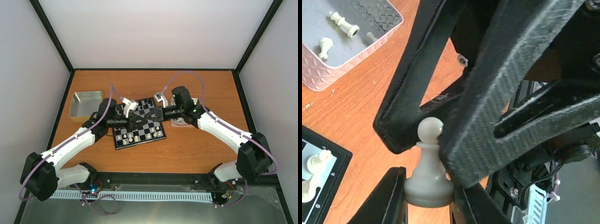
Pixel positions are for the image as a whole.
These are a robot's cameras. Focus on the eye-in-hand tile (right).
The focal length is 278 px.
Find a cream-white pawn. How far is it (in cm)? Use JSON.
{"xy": [429, 174], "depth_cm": 7.7}
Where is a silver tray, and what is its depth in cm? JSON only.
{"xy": [308, 72], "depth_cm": 30.0}
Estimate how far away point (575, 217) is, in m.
0.515
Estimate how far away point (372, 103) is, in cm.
36.0
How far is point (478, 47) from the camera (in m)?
0.126
